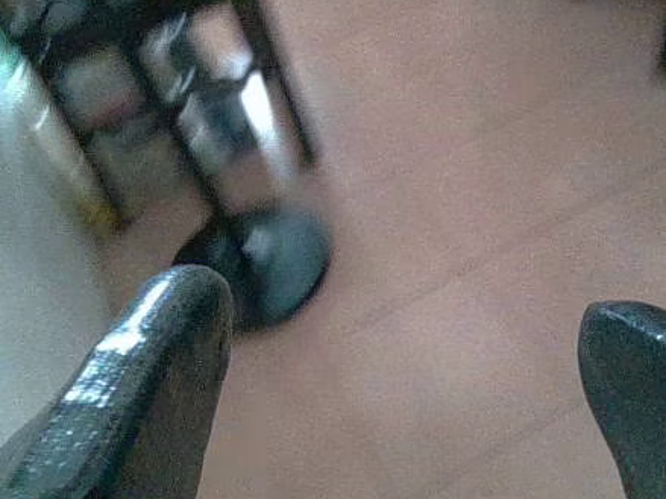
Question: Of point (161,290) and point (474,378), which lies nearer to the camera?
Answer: point (161,290)

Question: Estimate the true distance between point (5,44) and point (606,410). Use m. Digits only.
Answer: 1.054

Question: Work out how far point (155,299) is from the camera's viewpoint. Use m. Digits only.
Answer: 0.086

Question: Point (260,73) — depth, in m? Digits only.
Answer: 1.100

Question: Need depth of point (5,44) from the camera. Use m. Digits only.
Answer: 0.947

